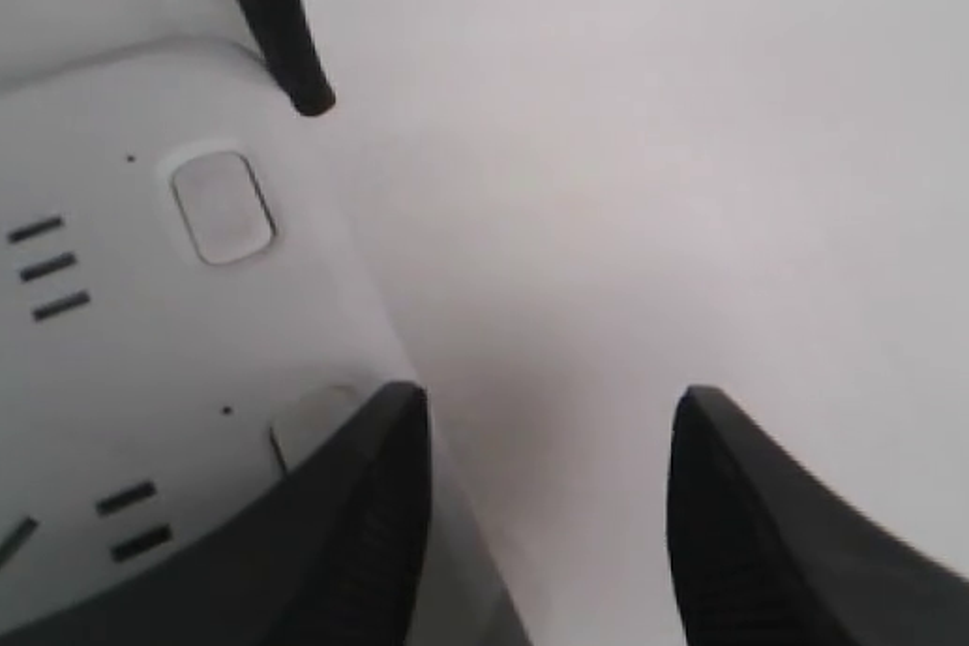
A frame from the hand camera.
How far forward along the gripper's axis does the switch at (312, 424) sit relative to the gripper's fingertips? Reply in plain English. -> The forward distance from the fingertips along the tool axis to the switch at (312, 424) is 0.010 metres.
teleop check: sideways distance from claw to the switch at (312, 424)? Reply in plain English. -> The arm's lateral step to align the jaws with the switch at (312, 424) is 0.033 metres to the left.
